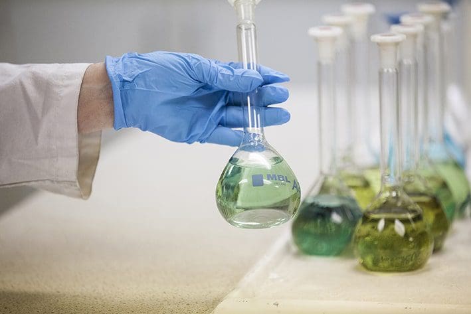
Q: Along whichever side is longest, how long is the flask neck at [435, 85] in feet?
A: 0.5
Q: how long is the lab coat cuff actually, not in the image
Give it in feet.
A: 0.5
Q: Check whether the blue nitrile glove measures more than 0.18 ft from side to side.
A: Yes
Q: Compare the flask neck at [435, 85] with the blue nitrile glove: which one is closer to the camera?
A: blue nitrile glove
